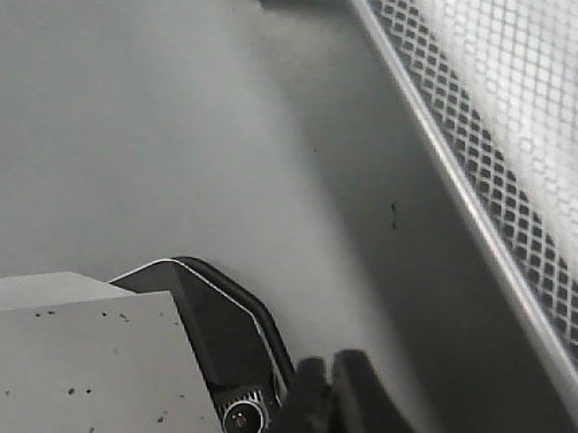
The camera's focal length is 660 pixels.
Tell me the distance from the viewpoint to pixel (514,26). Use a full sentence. In this image, the depth of pixel (514,26) is roughly 0.271 m.
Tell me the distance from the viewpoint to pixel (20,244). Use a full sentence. In this image, the depth of pixel (20,244) is roughly 1.057 m.
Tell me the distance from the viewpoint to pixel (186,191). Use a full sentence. In this image, the depth of pixel (186,191) is roughly 1.063 m.
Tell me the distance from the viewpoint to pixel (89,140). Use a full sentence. In this image, the depth of pixel (89,140) is roughly 1.084 m.
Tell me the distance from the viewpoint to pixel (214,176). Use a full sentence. In this image, the depth of pixel (214,176) is roughly 1.066 m.
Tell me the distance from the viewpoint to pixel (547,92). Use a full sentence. In this image, the depth of pixel (547,92) is roughly 0.260 m.
